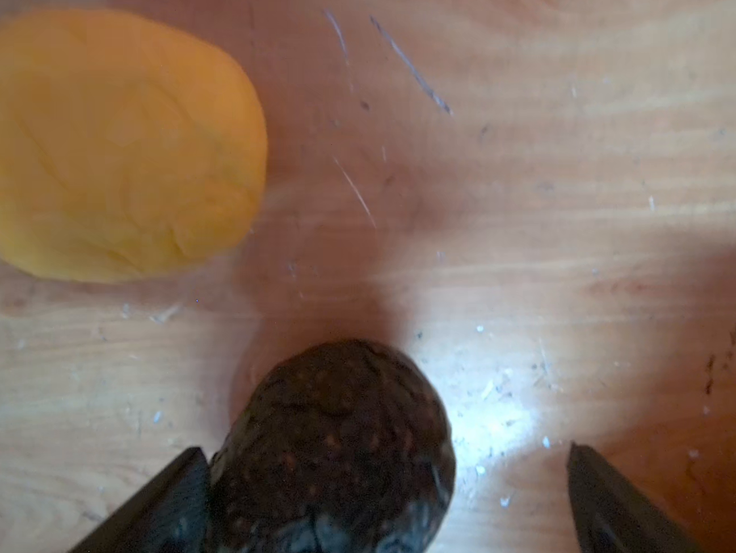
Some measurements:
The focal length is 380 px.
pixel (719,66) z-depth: 11cm
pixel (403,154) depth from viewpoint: 12cm
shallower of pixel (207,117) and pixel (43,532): pixel (207,117)
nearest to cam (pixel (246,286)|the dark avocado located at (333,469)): the dark avocado located at (333,469)
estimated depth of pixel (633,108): 11cm
